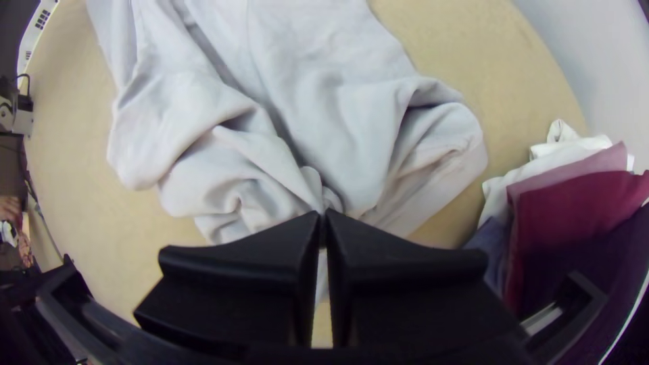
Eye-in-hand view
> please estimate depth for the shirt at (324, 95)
~15.0 cm
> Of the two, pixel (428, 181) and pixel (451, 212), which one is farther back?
Pixel (451, 212)
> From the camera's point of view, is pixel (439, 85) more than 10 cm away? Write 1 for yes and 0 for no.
1
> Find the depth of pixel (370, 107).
~13.9 cm
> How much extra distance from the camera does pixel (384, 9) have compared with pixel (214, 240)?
~3.0 cm
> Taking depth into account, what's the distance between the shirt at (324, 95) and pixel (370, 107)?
~3.2 cm
